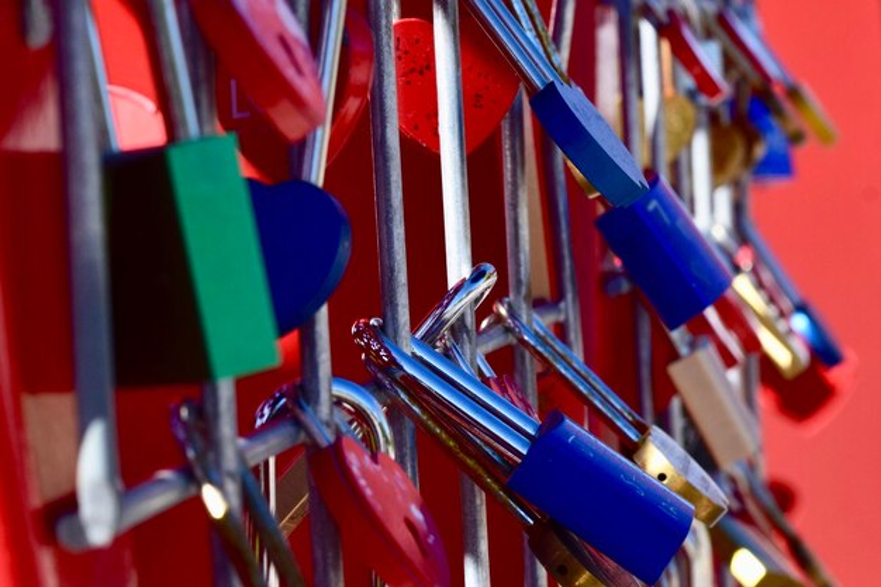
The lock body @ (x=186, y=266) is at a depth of 0.32 metres.
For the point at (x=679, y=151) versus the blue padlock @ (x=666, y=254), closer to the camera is the blue padlock @ (x=666, y=254).
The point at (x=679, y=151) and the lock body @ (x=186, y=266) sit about 0.36 metres from each other.
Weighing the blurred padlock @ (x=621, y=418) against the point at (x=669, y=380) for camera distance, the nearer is the blurred padlock @ (x=621, y=418).
